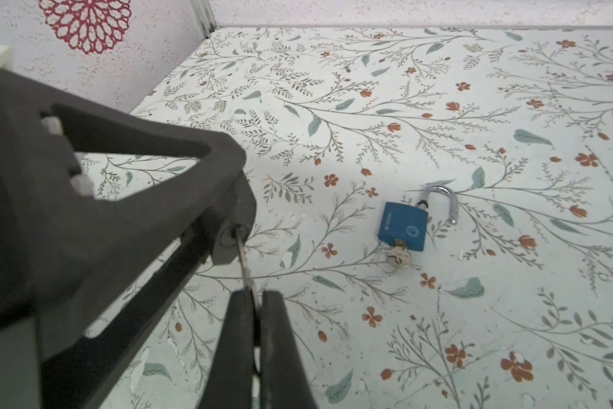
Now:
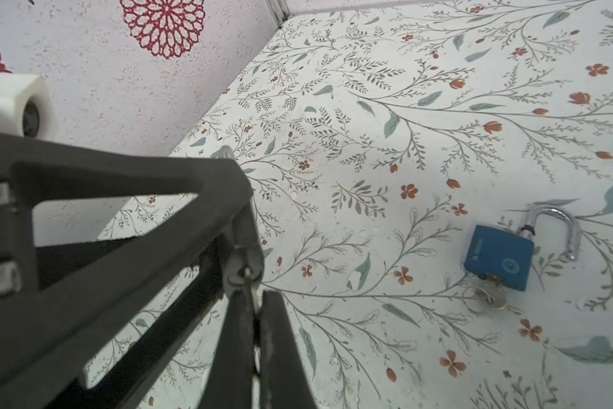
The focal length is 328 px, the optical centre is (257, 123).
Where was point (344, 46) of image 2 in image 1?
[270, 57]
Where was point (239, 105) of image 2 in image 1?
[166, 107]
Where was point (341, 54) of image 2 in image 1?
[268, 64]
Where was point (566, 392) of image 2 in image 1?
[454, 323]
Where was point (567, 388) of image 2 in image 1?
[454, 319]
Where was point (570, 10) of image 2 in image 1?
[443, 43]
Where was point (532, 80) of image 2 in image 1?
[420, 92]
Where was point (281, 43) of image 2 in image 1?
[209, 51]
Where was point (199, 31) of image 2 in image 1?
[124, 30]
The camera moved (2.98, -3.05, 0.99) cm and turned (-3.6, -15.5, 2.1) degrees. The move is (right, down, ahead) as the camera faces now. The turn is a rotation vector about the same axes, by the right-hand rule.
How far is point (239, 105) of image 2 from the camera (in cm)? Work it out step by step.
Same point in image 1: (166, 107)
Lens distortion: small
Without the rotation = (166, 107) rotated by (3.6, 15.5, -2.1) degrees = (256, 89)
Disparity in x = 256 - 239 = 17 px
Pixels from centre = 256 - 257 = -1 px
Depth = (focal length × move right - pixels from centre × move ahead) / disparity = (328 × 2.98 - (-1) × 0.99) / 17 = (977.44 - (-0.99)) / 17 = 978.43 / 17 = 57.6 cm
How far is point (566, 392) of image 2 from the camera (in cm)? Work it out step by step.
Same point in image 1: (454, 323)
Lens distortion: small, but non-square pixels can throw off triangulation
Depth ≈ 19.4 cm
